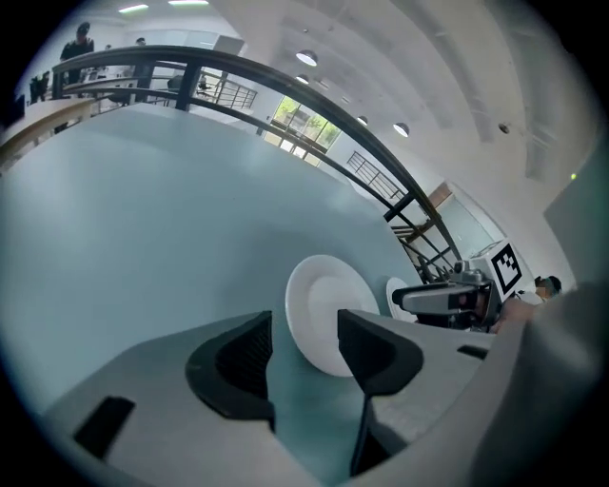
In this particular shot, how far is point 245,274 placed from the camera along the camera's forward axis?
0.475 ft

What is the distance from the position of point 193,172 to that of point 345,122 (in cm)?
64.3

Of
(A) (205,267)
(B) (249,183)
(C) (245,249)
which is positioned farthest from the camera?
(B) (249,183)

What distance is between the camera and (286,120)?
600.7cm

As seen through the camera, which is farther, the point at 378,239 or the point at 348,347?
the point at 378,239

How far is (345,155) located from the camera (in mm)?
7312

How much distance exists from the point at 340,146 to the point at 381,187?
3.538 metres

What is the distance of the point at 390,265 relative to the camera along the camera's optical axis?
37.1 cm

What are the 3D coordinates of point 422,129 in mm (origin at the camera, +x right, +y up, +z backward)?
(4330, 4236, -3667)

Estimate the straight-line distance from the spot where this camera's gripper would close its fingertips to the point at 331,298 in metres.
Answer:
0.080

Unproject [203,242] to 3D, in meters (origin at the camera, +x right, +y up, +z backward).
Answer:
(-0.113, 0.001, -0.136)

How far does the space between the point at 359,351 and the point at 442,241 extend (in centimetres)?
672.9

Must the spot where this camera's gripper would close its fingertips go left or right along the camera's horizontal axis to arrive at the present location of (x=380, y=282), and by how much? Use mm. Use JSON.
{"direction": "right", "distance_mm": 149}

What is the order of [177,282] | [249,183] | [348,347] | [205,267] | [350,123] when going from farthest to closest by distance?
[350,123] > [249,183] > [205,267] > [177,282] > [348,347]

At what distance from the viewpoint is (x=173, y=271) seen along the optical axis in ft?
0.340

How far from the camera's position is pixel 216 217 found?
0.539ft

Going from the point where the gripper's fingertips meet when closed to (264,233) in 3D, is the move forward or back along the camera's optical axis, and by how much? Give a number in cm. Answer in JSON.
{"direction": "forward", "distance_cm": 8.4}

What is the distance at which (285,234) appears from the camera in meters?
0.217

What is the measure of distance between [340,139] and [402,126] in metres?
4.088

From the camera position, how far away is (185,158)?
189 millimetres

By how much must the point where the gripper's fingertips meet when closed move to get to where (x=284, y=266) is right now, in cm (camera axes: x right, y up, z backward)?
(-3.6, 2.2, -7.1)

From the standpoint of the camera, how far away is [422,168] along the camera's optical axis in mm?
3972

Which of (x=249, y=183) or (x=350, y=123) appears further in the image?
(x=350, y=123)

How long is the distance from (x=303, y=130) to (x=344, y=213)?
8.295 m

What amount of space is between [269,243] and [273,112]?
28.380 feet

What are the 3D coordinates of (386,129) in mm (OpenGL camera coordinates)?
(3595, 5117, -5035)

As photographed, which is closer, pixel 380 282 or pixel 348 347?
pixel 348 347
